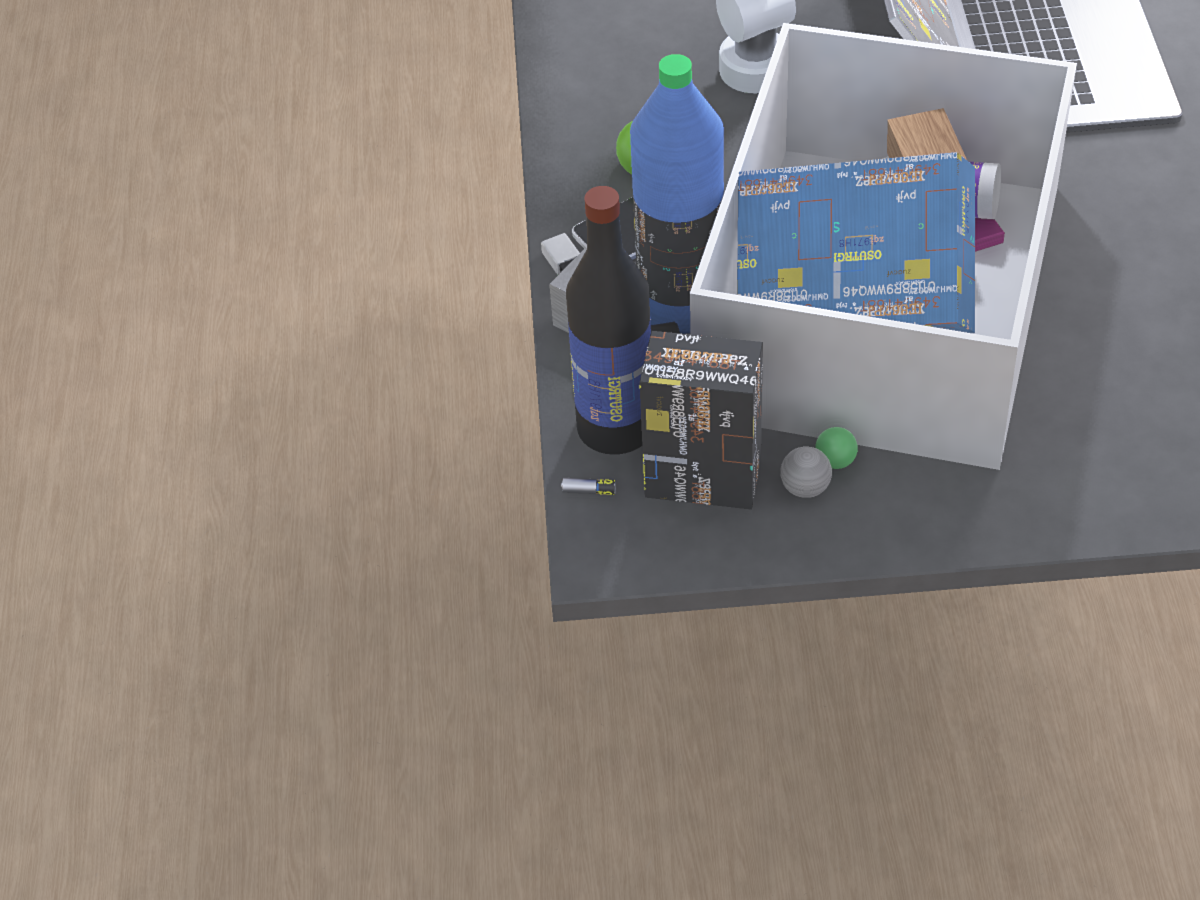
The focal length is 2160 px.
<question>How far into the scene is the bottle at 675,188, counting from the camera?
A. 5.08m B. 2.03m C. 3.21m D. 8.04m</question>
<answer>B. 2.03m</answer>
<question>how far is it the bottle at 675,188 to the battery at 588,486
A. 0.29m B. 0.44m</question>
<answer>A. 0.29m</answer>
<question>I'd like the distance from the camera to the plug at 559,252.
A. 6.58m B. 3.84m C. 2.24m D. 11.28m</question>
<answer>C. 2.24m</answer>
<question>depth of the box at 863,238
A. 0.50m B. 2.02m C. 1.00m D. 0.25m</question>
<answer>B. 2.02m</answer>
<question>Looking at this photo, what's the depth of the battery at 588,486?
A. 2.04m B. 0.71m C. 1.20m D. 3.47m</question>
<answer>A. 2.04m</answer>
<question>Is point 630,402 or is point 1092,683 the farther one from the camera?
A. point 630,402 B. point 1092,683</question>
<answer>B. point 1092,683</answer>
